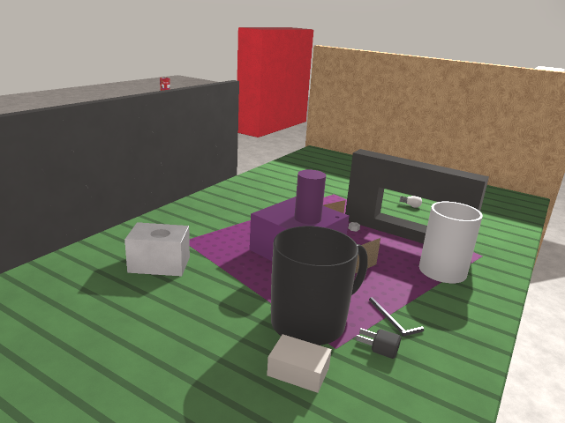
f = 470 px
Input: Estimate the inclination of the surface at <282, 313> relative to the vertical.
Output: about 2°
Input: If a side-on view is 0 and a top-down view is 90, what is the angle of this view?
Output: about 24°
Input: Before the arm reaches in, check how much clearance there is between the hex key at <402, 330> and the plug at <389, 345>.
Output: about 19 millimetres
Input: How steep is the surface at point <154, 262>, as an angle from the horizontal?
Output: about 90°
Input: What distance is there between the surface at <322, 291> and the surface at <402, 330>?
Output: about 121 millimetres
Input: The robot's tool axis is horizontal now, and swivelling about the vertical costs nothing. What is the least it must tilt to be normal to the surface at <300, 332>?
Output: about 3°
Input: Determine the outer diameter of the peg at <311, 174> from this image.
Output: about 38 millimetres
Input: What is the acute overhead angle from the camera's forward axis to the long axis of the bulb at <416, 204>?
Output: about 72°
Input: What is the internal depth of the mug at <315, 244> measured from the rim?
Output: about 97 millimetres
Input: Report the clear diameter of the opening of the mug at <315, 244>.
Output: about 87 millimetres
